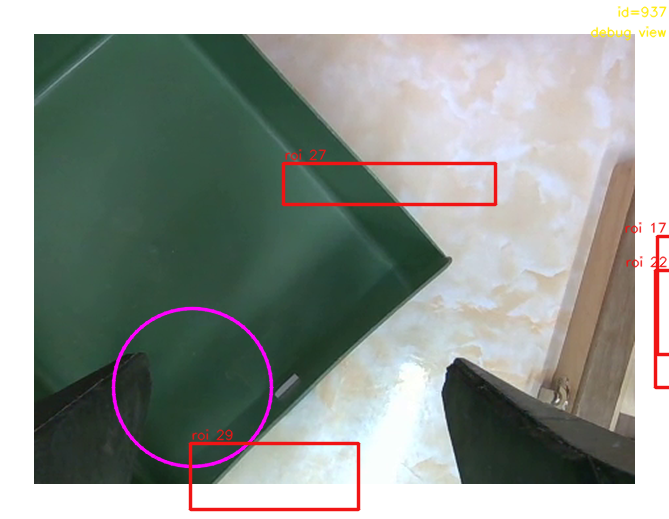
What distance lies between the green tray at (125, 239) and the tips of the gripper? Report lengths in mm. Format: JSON {"answer_mm": 155}
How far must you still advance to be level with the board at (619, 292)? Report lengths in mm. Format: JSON {"answer_mm": 107}
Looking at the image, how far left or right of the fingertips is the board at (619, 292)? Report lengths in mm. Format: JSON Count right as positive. {"right_mm": 180}
